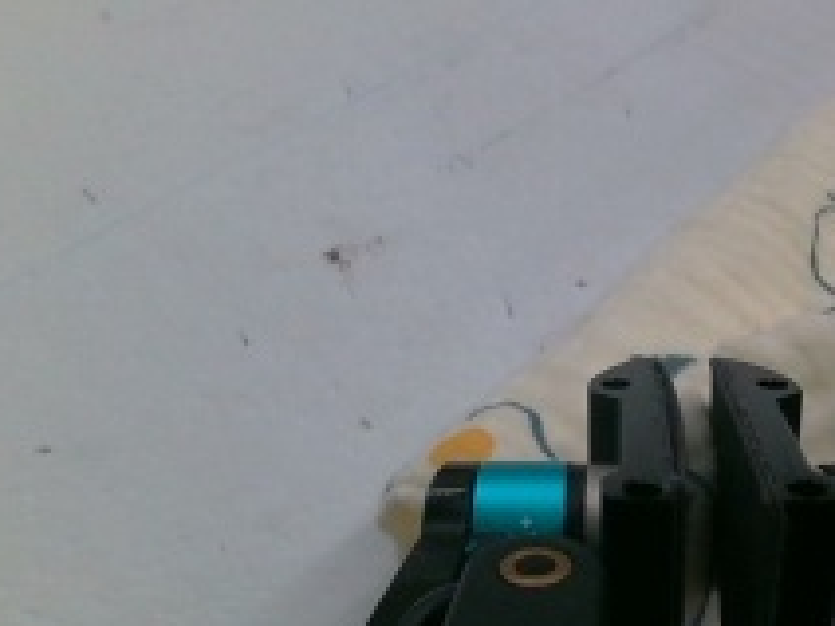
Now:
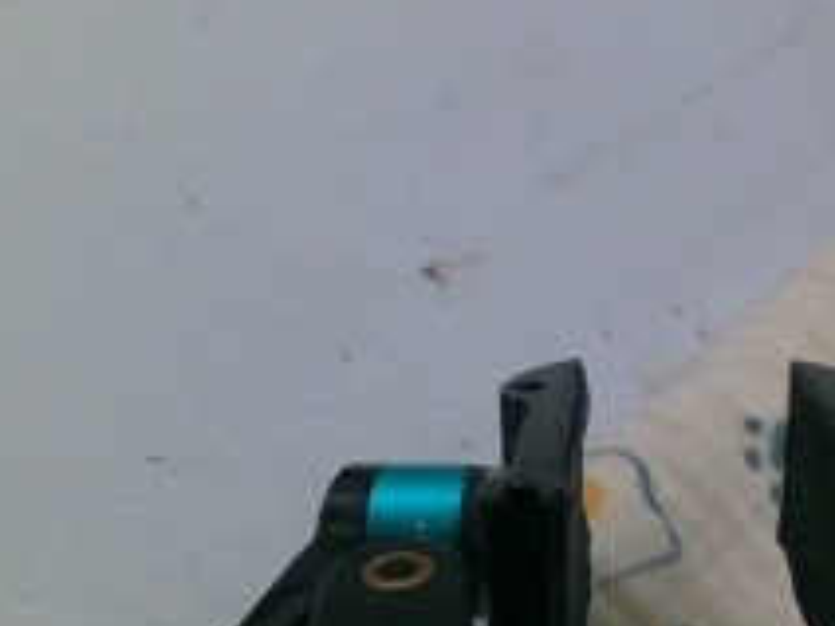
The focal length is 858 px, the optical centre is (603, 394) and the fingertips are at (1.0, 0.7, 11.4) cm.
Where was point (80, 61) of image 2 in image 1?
out of view
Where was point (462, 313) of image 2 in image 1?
[365, 294]
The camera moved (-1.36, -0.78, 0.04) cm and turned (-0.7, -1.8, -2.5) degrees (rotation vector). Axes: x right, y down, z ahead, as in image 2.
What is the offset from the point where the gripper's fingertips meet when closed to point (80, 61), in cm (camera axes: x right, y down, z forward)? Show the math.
In image 1: out of view, so can't triangulate
Depth ≈ 21.4 cm
Right of the camera ≈ -13.2 cm
Down from the camera ≈ -8.4 cm
Offset = (right, down, depth) - fingertips = (-13.2, -8.4, 21.4) - (1.0, 0.7, 11.4) = (-14.2, -9.1, 10.0) cm
Would closing now pinch that exact spot? no
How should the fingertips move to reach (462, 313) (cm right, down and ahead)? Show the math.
In image 1: (365, 294)
Lens distortion: small
Without the rotation = (365, 294) rotated by (0.7, 1.8, 2.5) degrees = (398, 275)
Parallax in x = 398 - 462 = -64 px
Pixels from centre = 398 - 603 = -205 px
Depth = (focal length · move right - pixels from centre · move ahead) / parallax = (858 · (-1.36) - (-205) · 0.04) / (-64) = (-1166.88 - (-8.2)) / (-64) = -1158.68 / (-64) = 18.1 cm
Right of the camera = (x - centre x) · depth / focal length = (462 - 603) · 18.1 / 858 = -3.0 cm
Down from the camera = (y - centre y) · depth / focal length = (313 - 394) · 18.1 / 858 = -1.7 cm
Offset = (right, down, depth) - fingertips = (-3.0, -1.7, 18.1) - (1.0, 0.7, 11.4) = (-4.0, -2.4, 6.7) cm
Would closing now pinch that exact spot? no
